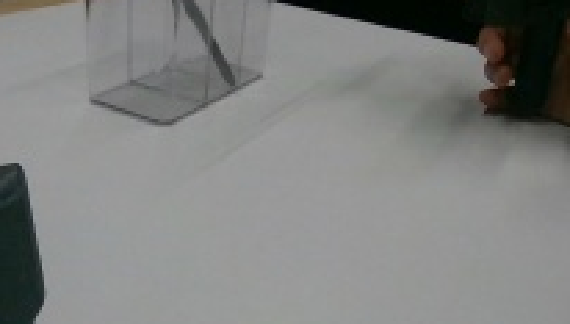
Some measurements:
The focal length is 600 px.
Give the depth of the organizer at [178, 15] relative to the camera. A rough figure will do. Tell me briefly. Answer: About 14 inches from the camera.
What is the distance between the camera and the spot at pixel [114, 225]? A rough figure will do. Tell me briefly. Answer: Roughly 10 inches from the viewpoint.
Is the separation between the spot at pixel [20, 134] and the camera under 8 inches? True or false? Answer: false
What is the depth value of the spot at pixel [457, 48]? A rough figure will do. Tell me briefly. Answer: 25 inches.
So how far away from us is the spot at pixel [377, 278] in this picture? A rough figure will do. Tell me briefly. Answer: About 10 inches.
